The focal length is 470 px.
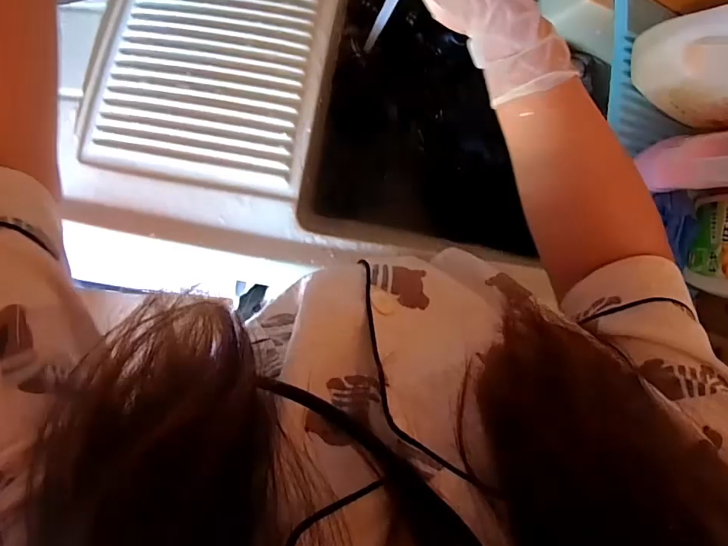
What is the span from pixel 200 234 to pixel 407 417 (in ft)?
0.966

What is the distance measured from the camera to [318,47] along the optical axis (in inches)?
17.05

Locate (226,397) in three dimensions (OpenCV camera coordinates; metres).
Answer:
(-0.052, 0.048, 0.170)

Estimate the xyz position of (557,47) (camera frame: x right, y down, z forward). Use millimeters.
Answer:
(124, -139, 254)

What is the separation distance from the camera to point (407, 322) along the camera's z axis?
0.885 feet

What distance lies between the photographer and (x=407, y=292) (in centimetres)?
29.6

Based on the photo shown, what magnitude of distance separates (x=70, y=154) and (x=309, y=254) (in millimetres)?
269

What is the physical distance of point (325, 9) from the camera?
0.433 metres

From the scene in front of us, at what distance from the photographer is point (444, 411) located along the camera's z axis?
0.205 metres

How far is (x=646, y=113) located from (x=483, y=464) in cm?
45.5

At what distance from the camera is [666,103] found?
1.377 feet

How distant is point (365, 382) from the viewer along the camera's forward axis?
24.3cm

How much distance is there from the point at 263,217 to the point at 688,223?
47.7 centimetres

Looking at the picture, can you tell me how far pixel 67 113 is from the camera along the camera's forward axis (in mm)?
392

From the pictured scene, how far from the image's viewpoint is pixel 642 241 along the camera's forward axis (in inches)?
10.79

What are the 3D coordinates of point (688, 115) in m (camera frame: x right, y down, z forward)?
(0.364, -0.162, 0.409)
